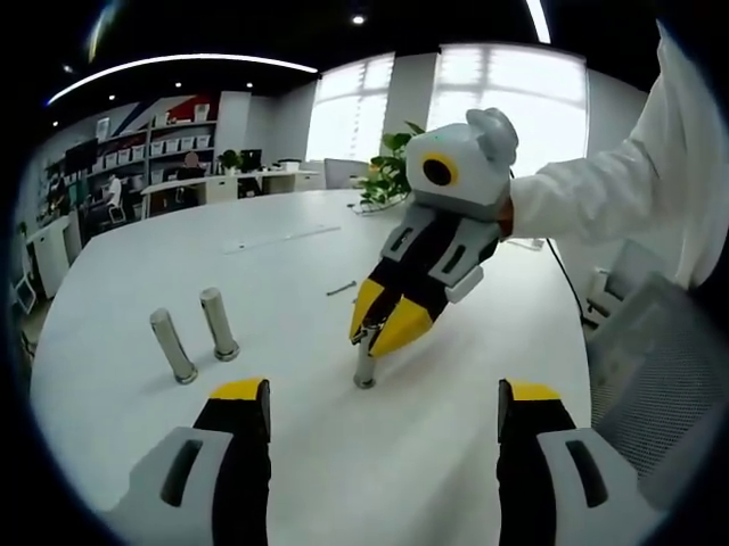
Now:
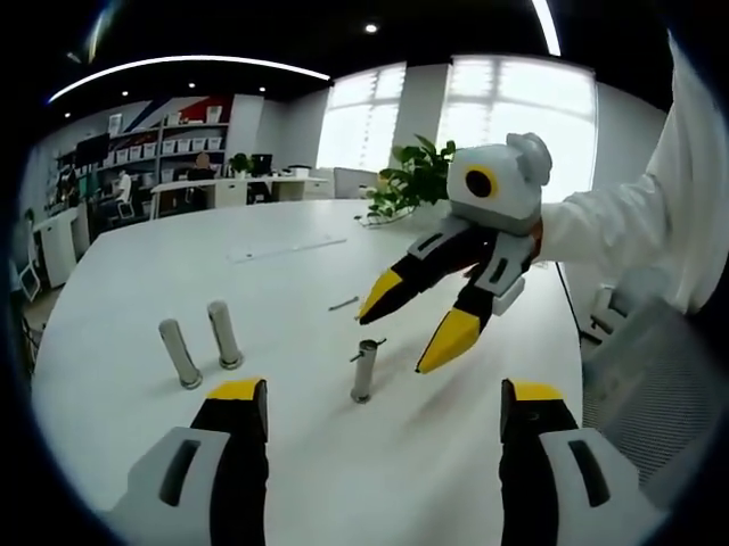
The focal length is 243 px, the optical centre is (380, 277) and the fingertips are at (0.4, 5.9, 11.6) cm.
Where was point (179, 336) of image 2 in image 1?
[171, 328]
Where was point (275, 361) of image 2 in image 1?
[272, 348]
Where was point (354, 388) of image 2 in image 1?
[357, 373]
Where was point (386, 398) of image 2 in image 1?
[391, 382]
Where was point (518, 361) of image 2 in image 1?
[520, 347]
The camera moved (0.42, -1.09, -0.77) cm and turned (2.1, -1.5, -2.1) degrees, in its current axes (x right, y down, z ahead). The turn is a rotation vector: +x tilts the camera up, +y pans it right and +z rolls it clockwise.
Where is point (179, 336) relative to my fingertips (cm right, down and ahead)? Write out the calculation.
Match in image 1: (171, 328)
Lens distortion: too large to triangulate
Estimated depth ≈ 14.1 cm
Right of the camera ≈ -16.3 cm
Down from the camera ≈ 4.7 cm
From the fingertips = (right, down, depth) - fingertips = (-16.3, 4.7, 14.1) - (0.4, 5.9, 11.6) = (-16.7, -1.2, 2.5) cm
Between the fingers? no
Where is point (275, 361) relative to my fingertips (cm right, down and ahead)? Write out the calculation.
Match in image 1: (272, 348)
Lens distortion: too large to triangulate
Estimated depth ≈ 21.6 cm
Right of the camera ≈ -10.6 cm
Down from the camera ≈ 8.4 cm
From the fingertips = (right, down, depth) - fingertips = (-10.6, 8.4, 21.6) - (0.4, 5.9, 11.6) = (-11.0, 2.5, 10.0) cm
Between the fingers? no
